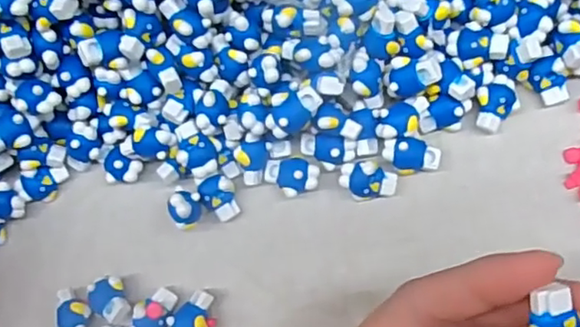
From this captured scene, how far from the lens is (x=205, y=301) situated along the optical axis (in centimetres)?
22.8

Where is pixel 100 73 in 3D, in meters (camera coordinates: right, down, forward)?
(-0.074, -0.036, 0.230)

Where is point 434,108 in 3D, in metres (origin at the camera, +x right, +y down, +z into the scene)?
(0.056, -0.021, 0.228)

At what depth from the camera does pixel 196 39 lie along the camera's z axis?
0.723 ft

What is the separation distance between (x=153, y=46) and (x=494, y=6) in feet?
0.424

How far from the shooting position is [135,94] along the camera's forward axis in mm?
233

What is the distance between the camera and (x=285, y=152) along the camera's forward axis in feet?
0.783

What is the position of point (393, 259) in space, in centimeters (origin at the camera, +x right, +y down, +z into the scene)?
(4.1, 3.8, 23.0)

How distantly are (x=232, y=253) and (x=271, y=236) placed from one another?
1.8 cm

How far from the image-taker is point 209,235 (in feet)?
0.791

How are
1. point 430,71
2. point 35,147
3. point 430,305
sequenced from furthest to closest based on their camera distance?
point 35,147
point 430,71
point 430,305

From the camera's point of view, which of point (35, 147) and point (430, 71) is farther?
point (35, 147)

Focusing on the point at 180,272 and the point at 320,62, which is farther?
the point at 180,272

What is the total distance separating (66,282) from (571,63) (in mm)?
220

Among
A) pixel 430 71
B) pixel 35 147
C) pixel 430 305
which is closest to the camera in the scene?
pixel 430 305

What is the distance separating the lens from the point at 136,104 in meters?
0.233

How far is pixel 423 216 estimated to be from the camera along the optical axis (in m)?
0.232

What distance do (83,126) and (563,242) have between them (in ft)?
0.642

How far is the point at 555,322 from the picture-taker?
14.8 centimetres

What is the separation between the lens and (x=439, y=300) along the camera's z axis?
0.526ft

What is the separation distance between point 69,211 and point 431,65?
0.163 meters

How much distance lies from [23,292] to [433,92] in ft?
0.624

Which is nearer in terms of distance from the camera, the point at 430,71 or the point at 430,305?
the point at 430,305
